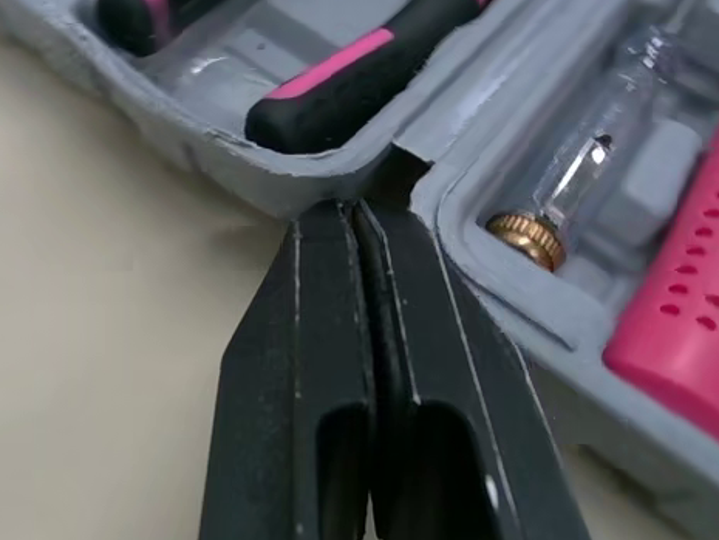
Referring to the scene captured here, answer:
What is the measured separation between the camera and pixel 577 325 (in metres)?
0.089

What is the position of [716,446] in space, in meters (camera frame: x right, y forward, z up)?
(0.046, 0.080, -0.023)

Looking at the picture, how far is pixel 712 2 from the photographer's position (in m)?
0.132

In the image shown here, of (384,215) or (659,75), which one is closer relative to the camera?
(384,215)

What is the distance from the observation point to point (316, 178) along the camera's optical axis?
89mm

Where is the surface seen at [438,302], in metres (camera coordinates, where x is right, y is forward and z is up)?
(0.008, 0.065, -0.003)

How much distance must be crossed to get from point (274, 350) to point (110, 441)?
5.5 cm

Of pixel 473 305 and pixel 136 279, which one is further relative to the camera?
pixel 136 279

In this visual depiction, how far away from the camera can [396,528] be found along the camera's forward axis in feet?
0.209

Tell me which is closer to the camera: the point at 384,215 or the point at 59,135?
the point at 384,215

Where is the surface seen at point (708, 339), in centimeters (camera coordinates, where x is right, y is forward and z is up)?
(5.0, 8.8, -1.0)

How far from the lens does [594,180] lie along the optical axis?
113 millimetres

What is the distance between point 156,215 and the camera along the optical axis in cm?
11.0

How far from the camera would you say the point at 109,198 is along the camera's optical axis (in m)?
0.112

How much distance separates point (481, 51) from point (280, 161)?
4.6 centimetres

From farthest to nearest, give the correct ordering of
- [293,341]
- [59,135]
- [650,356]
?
[59,135] > [650,356] > [293,341]

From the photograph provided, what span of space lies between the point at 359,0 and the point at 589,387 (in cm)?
9.1

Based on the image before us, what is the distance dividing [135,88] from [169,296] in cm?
3.5

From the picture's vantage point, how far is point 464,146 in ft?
0.326

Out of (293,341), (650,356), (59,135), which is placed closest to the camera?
(293,341)

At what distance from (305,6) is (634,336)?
0.090 m

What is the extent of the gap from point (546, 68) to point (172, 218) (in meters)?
0.074

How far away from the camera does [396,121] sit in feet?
0.322
